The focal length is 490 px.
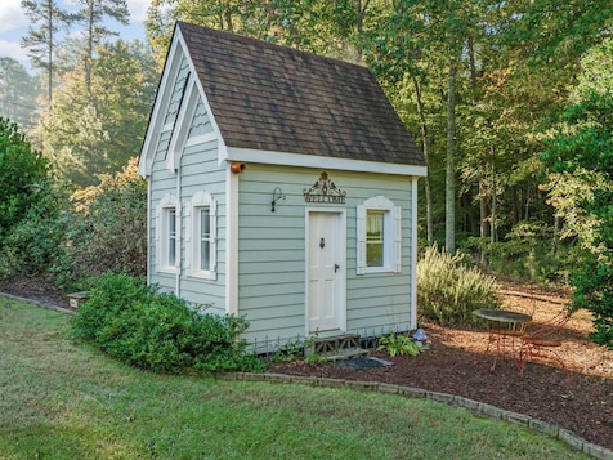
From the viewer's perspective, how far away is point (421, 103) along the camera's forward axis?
57.7 ft

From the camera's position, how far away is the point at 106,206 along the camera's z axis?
488 inches

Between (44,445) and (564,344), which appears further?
(564,344)

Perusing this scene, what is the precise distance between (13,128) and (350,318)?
12851 millimetres

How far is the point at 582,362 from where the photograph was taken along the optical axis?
7095mm

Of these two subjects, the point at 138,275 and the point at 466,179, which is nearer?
the point at 138,275

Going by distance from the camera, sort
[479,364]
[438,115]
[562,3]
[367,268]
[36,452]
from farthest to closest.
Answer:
[438,115] > [562,3] > [367,268] > [479,364] > [36,452]

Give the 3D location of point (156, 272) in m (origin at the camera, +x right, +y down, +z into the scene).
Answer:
(-2.72, 0.77, 9.28)

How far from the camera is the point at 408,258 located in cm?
881

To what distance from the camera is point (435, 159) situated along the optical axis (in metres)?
19.2

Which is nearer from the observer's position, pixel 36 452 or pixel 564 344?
pixel 36 452

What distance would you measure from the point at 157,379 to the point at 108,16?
34.3 m

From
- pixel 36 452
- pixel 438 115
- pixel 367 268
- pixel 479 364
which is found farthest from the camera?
pixel 438 115

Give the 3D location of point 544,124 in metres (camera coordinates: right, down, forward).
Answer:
(5.90, -2.62, 11.78)

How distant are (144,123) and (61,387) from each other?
23966 millimetres

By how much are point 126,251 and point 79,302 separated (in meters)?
1.84

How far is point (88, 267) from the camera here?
1190 cm

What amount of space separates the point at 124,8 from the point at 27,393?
34.6 meters

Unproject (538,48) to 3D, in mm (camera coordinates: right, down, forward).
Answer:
(5719, -4470, 11633)

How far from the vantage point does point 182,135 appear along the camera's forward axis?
815 cm

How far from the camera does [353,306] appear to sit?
317 inches

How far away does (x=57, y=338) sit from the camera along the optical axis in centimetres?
779

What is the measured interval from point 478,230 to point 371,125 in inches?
594
